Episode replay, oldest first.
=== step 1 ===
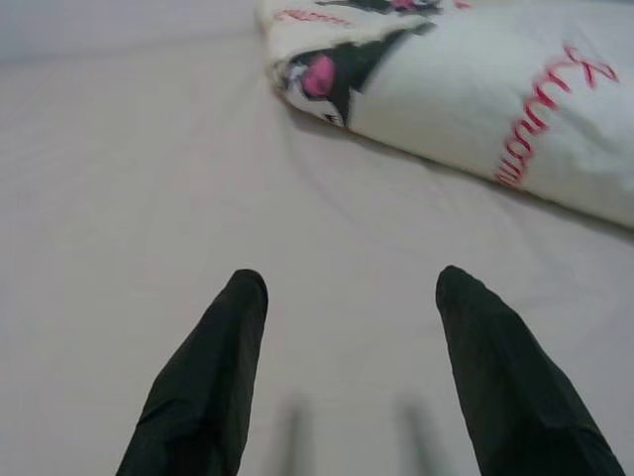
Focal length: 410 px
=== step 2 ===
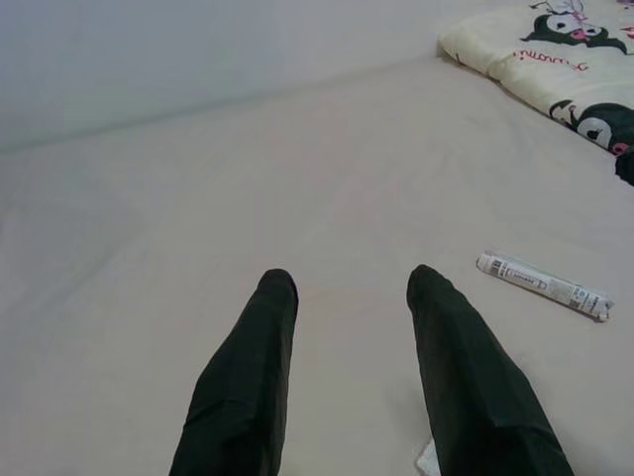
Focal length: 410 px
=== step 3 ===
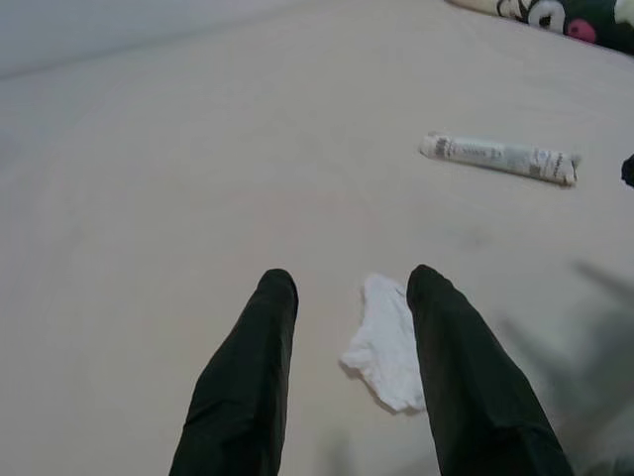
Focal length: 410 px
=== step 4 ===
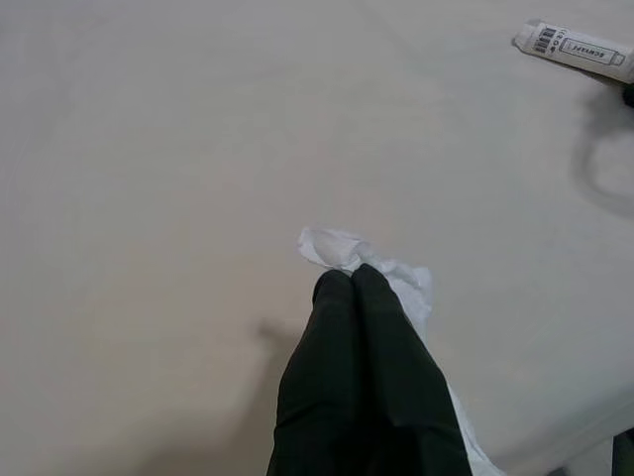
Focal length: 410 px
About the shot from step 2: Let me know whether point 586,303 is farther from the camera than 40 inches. Nope.
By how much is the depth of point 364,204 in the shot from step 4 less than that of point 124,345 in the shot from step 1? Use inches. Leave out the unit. 2.1
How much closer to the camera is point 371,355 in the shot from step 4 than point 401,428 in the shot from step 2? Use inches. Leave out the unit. 11.6
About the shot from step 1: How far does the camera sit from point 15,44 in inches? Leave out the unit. 31.7
